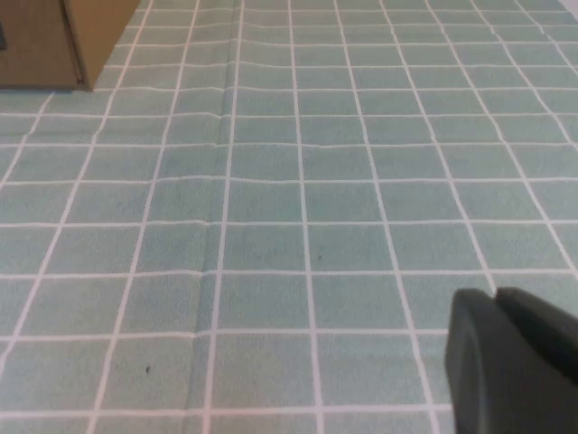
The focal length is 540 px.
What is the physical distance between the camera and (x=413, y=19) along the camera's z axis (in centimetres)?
53.8

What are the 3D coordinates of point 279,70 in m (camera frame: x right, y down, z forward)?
(-0.002, -0.129, 0.462)

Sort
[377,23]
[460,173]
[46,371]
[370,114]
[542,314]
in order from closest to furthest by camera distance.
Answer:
[542,314], [46,371], [460,173], [370,114], [377,23]

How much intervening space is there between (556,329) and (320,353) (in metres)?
0.17

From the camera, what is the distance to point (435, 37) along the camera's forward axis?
1.670 ft

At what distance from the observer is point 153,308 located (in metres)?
0.28

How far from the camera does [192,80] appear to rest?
44.7 cm

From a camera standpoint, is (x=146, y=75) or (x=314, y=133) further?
(x=146, y=75)

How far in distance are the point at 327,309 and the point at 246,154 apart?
142 mm

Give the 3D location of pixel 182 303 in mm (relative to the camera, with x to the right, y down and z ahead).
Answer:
(-50, 41, 278)

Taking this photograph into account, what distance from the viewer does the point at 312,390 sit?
24.2cm

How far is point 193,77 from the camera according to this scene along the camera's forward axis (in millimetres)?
451

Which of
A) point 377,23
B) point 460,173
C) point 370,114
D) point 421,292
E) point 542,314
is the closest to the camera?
point 542,314

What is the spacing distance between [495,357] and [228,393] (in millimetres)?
178

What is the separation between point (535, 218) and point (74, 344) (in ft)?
0.86

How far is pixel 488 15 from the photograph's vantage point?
1.788 ft

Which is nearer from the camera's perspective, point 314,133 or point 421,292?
point 421,292

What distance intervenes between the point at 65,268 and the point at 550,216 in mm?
279

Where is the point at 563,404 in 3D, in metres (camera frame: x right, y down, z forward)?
(0.033, 0.021, 0.065)

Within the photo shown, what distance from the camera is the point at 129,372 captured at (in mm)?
249

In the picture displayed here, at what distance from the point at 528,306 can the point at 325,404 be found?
152mm

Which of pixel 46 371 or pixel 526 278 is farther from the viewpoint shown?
pixel 526 278

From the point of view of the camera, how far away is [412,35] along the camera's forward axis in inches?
20.10
